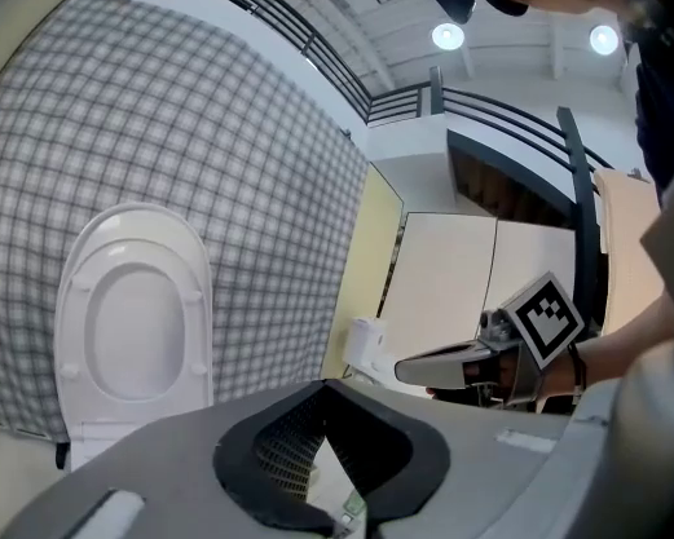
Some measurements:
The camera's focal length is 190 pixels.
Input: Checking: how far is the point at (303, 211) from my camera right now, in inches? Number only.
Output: 36.3
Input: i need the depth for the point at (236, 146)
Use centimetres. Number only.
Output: 60.2
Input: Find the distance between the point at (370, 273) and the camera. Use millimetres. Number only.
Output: 1558
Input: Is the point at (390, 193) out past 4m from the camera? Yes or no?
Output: no
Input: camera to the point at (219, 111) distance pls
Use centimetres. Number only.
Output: 51.9
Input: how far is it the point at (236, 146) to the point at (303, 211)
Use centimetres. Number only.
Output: 41.8
